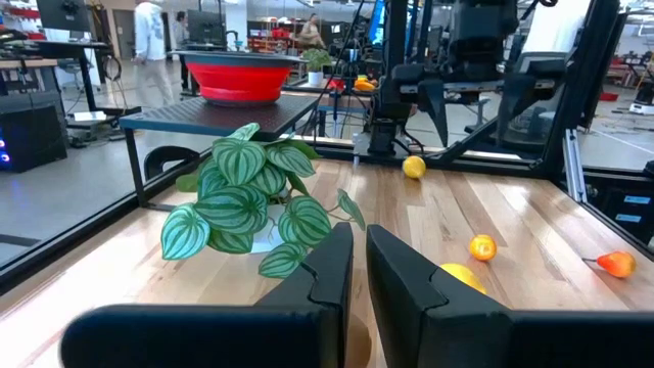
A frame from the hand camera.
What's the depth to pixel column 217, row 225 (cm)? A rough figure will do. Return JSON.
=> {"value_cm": 36}
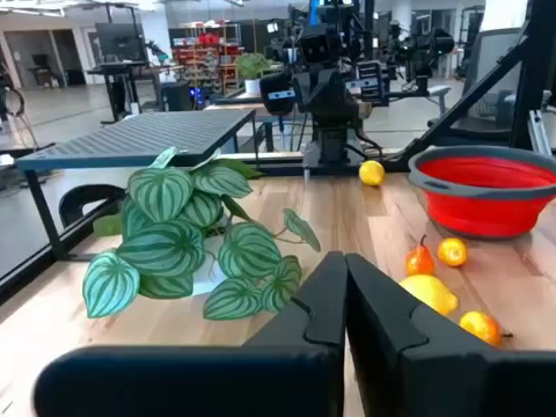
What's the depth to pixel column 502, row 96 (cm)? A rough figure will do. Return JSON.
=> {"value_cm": 78}
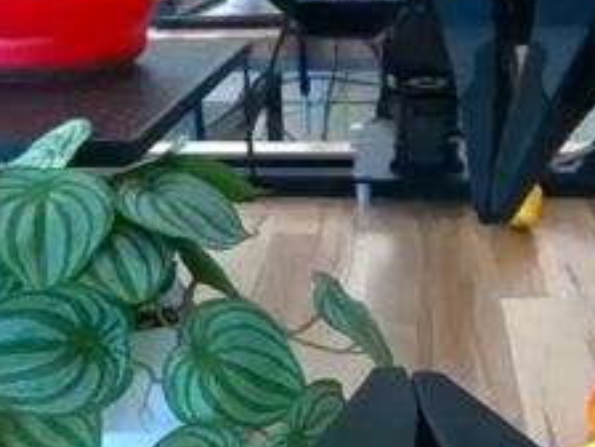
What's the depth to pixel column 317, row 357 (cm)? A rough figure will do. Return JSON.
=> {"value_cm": 49}
